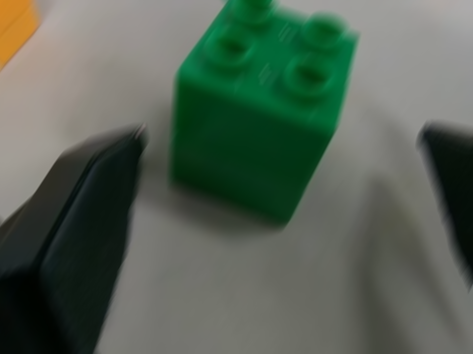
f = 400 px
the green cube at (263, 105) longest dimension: 5 cm.
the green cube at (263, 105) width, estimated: 3 cm.
